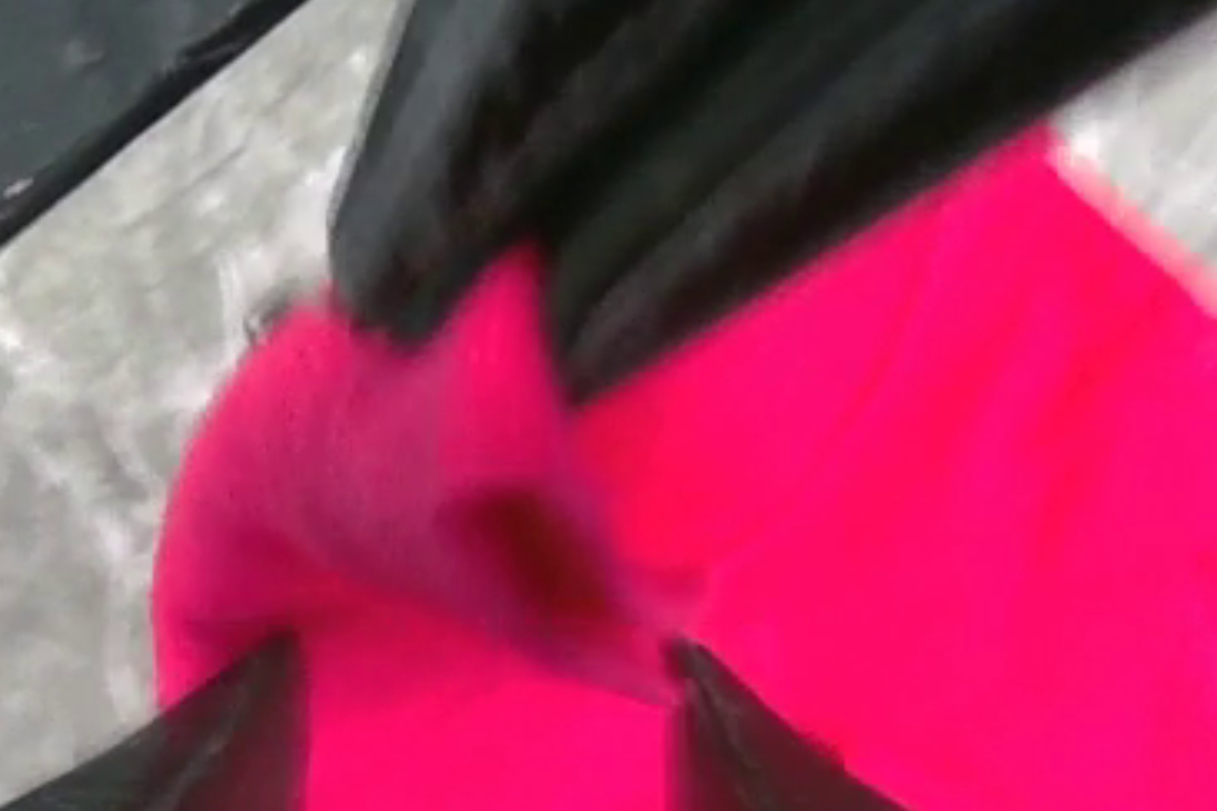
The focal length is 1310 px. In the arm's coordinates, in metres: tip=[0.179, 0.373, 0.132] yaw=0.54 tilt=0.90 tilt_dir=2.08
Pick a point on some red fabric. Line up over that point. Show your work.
Red fabric: pixel (975, 493)
Going straight down, the gripper lands at: (480, 615)
Offset right in the picture ≈ 0.101 m
Offset up in the picture ≈ 0.026 m
Picture right, in the arm's axes = (cos(yaw), sin(yaw)) = (cos(0.54), sin(0.54)) = (0.858, 0.514)
Picture up, in the arm's axes = (-sin(yaw), cos(yaw)) = (-0.514, 0.858)
Move = offset right · picture right + offset up · picture up = 0.101 · (0.858, 0.514) + 0.026 · (-0.514, 0.858) = (0.073, 0.074) m
Goal = tip + move = (0.179, 0.373) + (0.073, 0.074) = (0.252, 0.447) m
Distance to move = √(0.073² + 0.074²) = 0.104 m
Lined up already (within 0.02 m)? 0.104 ≥ 0.02, so no
